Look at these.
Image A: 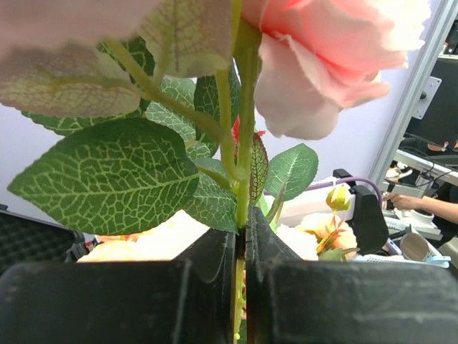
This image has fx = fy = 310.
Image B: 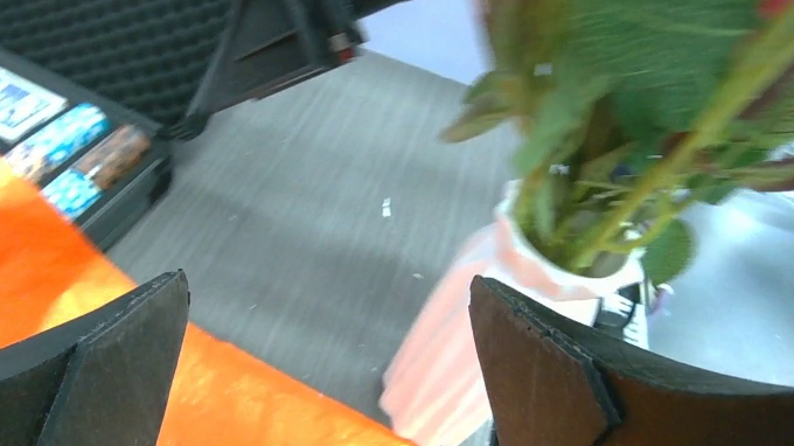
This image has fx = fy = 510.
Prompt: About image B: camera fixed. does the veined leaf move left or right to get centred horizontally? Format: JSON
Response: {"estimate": "left"}

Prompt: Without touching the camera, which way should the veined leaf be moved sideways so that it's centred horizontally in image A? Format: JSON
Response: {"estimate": "right"}

